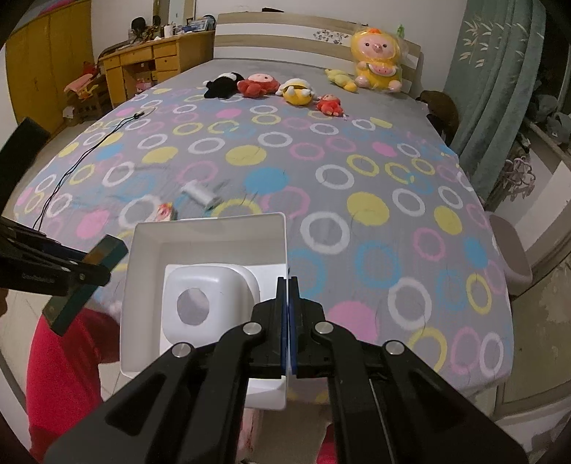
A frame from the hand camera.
Operator: Tell me the distance from the camera to the wooden desk @ (148, 63). Use millimeters.
Robot: 1433 millimeters.
Operator: What's the depth to the open white box @ (206, 236), in millimeters?
Robot: 146 millimeters.
Operator: distance from camera to the white plastic insert @ (210, 298), in millimeters?
Robot: 110 millimeters.
Operator: Find the depth of pixel (409, 211). Use millimeters.
Robot: 526 millimeters.
Operator: Looking at this photo, what's the depth of pixel (184, 345), in millimeters?
Robot: 66 millimeters.
Operator: What distance separates pixel (358, 253) from the camera, in millimeters?
Robot: 431 millimeters.
Operator: Which one is closer to the lens, pixel (209, 98) or pixel (230, 278), in this image?
Robot: Pixel (230, 278).
Operator: closest to cam between pixel (170, 394) and pixel (276, 134)?
Robot: Pixel (170, 394).
